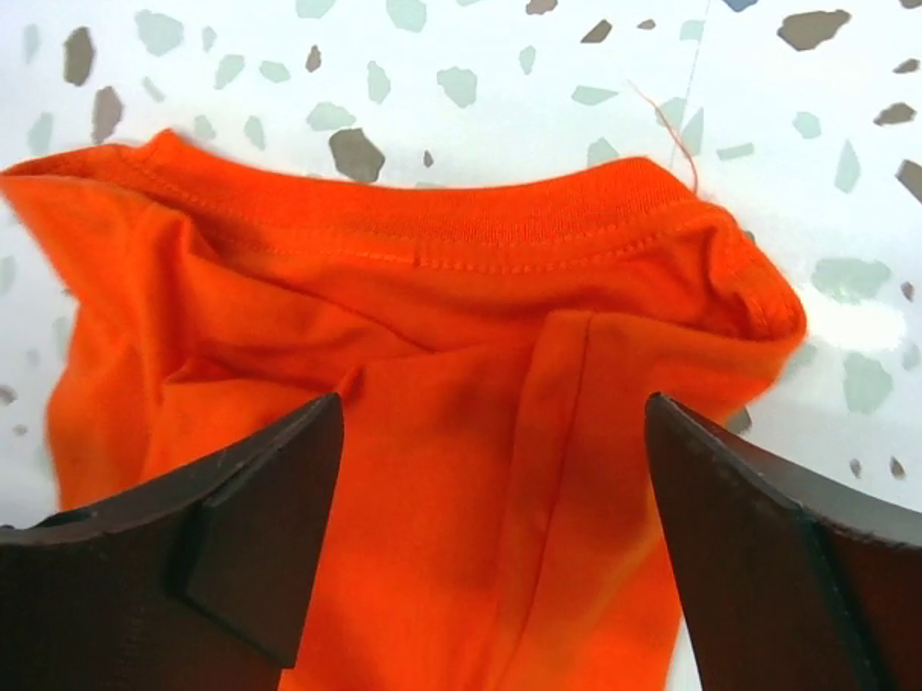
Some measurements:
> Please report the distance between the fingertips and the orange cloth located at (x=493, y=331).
4.8 cm
